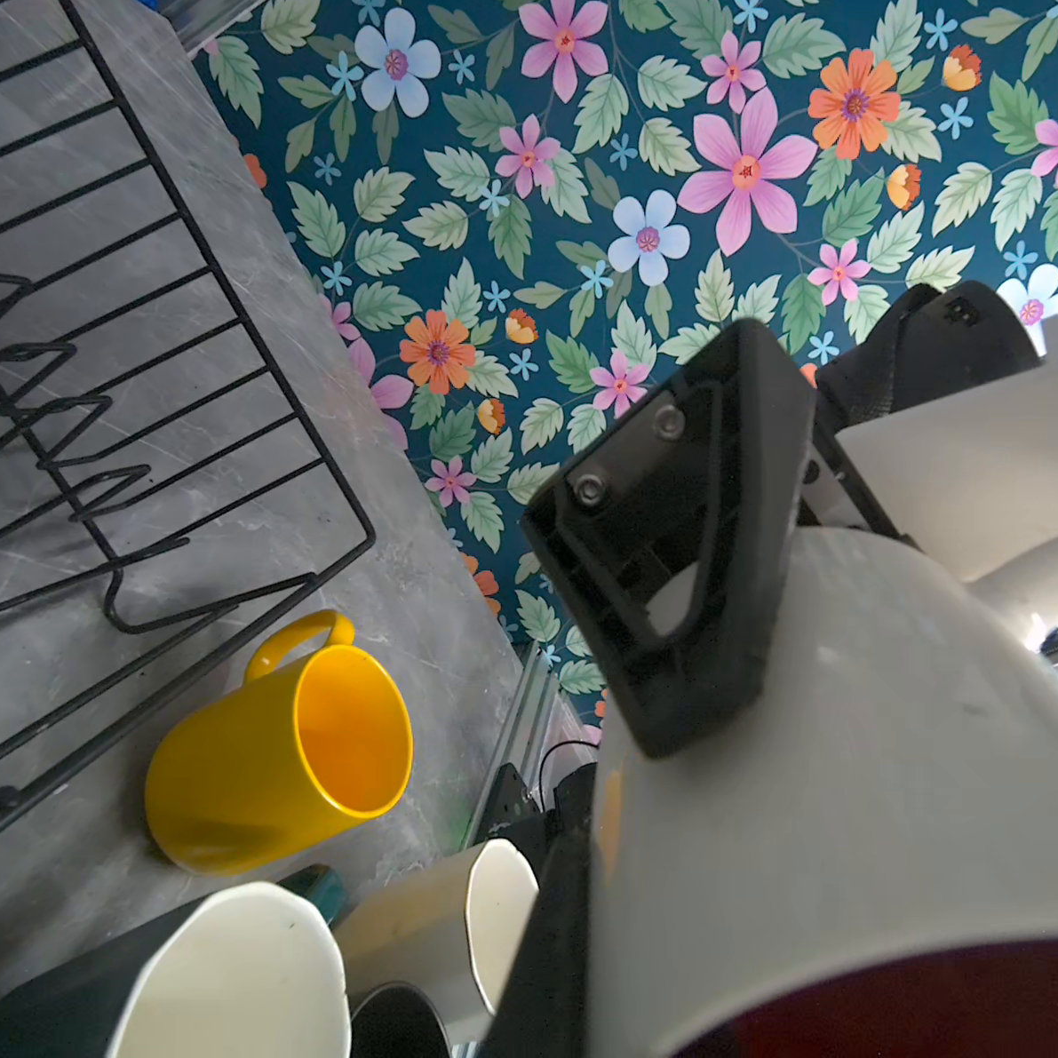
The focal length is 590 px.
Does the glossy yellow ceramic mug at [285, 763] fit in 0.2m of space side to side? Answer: yes
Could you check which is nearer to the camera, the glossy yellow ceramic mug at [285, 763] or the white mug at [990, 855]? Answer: The white mug is closer to the camera.
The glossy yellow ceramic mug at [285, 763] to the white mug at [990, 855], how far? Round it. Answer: My estimate is 0.27m.
